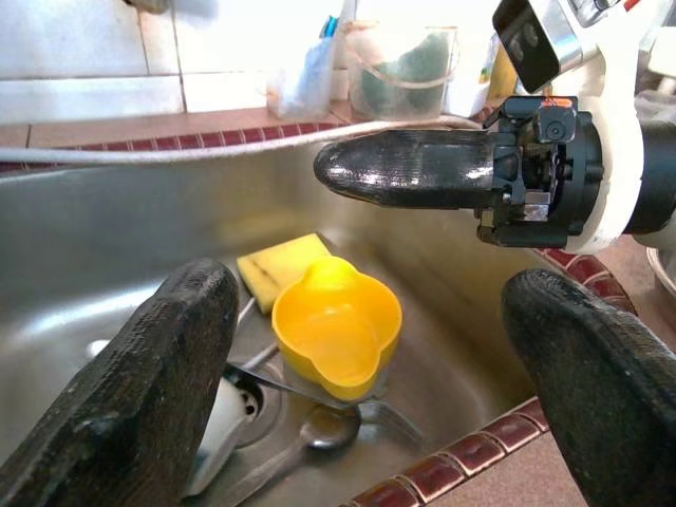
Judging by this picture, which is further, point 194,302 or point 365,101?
point 365,101

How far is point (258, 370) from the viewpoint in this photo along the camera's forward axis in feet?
1.207

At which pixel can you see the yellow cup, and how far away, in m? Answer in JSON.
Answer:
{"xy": [336, 333], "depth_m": 0.359}

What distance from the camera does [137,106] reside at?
1.322ft

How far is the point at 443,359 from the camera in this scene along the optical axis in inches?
14.72

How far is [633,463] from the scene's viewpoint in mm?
63

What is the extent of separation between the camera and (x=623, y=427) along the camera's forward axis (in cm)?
6.4

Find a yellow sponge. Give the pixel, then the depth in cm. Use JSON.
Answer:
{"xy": [283, 267], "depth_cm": 43.2}

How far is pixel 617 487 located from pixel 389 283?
37.1 cm

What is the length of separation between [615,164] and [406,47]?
291mm

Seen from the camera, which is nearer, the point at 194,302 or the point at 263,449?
the point at 194,302

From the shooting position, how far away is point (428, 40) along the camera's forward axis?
395 millimetres

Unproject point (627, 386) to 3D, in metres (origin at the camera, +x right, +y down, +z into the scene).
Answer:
(0.043, 0.020, 0.064)

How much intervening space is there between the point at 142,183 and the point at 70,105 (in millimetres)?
108

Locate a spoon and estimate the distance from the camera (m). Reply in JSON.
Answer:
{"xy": [329, 428], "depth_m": 0.322}

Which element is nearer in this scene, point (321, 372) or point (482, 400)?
point (321, 372)

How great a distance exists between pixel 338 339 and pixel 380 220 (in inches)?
5.67

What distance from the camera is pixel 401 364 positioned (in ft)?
1.231

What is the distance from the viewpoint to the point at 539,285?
0.093 meters

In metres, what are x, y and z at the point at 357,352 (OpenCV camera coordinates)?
(0.012, 0.080, 0.342)
